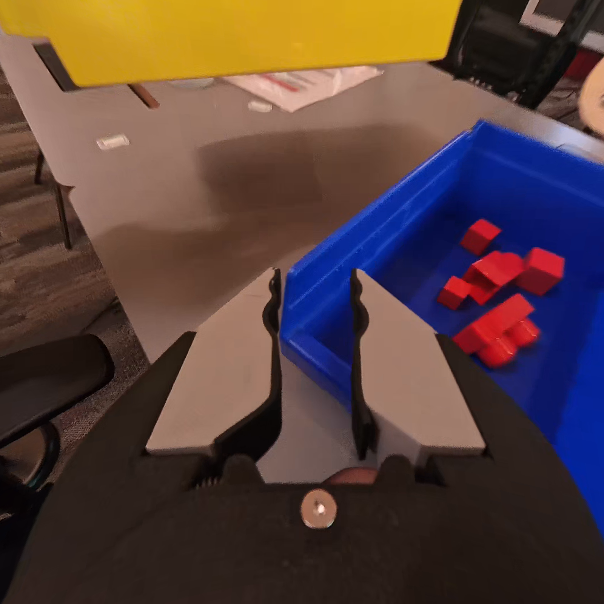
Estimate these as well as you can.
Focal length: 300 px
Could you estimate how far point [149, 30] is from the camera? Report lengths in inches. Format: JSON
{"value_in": 7.4}
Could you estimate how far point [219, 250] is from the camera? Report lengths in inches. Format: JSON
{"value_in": 12.6}
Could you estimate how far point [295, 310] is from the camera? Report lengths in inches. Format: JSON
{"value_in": 7.8}
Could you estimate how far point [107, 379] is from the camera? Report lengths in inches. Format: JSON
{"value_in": 12.4}
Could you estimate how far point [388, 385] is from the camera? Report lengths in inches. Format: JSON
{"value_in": 3.0}
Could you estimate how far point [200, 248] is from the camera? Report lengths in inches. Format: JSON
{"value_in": 12.6}
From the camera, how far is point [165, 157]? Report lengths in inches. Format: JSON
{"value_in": 16.4}
